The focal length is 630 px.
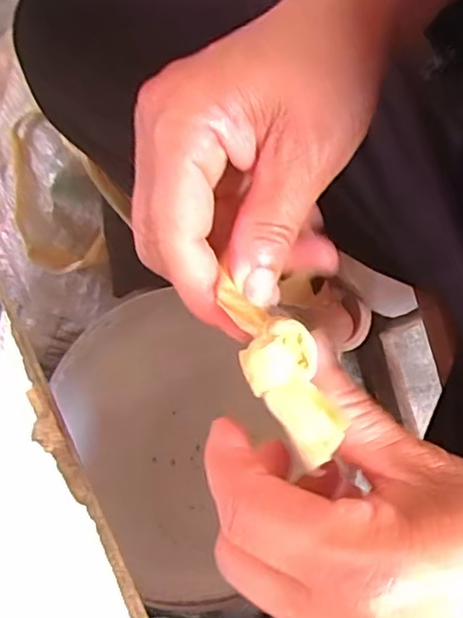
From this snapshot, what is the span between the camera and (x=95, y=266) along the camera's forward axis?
2.104 ft

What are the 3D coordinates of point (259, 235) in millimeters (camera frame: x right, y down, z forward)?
(10, -24, 213)

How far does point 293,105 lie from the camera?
203 mm

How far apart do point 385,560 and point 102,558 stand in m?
0.144

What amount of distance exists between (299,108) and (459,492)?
4.98 inches

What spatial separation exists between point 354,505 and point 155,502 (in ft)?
2.033

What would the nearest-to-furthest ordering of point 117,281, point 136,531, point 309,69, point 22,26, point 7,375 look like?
1. point 309,69
2. point 7,375
3. point 22,26
4. point 117,281
5. point 136,531

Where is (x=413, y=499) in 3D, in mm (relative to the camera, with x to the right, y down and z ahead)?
(50, 53, 167)

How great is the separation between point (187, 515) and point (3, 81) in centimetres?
50.5

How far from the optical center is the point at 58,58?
0.445 meters

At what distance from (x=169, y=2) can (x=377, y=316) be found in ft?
1.350

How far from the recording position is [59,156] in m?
0.580

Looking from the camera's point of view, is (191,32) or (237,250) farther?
(191,32)

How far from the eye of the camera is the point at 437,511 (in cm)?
16.2

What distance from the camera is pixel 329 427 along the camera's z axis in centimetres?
18.0

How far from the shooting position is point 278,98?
0.667 ft

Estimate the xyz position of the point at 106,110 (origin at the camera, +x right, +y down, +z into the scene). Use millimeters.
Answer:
(-87, -138, 463)

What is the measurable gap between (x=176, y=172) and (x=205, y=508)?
61.3 centimetres

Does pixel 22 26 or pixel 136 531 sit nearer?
pixel 22 26

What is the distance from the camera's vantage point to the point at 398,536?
5.91 inches

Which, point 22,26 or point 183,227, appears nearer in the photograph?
point 183,227

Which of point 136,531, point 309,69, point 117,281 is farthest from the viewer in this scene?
point 136,531

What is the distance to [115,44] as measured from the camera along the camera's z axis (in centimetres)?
44.5
